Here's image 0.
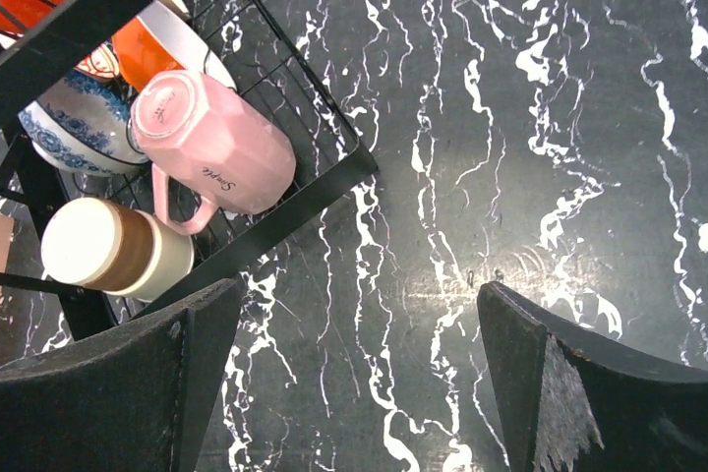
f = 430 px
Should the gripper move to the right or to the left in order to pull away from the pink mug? Right.
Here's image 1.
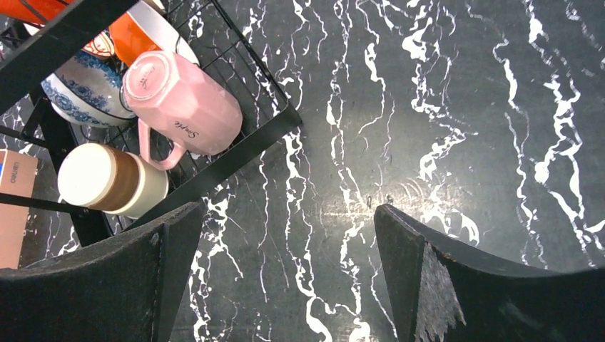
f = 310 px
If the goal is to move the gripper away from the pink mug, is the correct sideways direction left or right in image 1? Right.
